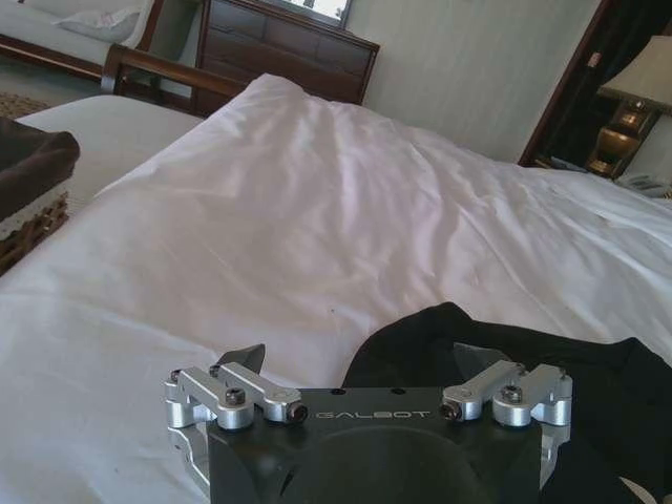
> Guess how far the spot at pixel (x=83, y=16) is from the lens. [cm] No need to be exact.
Approx. 237 cm
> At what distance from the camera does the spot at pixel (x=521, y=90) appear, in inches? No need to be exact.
Approx. 129 in
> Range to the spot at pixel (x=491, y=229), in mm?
Approx. 661 mm
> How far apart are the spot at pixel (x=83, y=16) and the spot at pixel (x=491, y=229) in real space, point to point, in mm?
Approx. 2767 mm
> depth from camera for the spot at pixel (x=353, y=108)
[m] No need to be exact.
Approx. 1.36 m
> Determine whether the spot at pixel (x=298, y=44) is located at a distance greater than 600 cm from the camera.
No
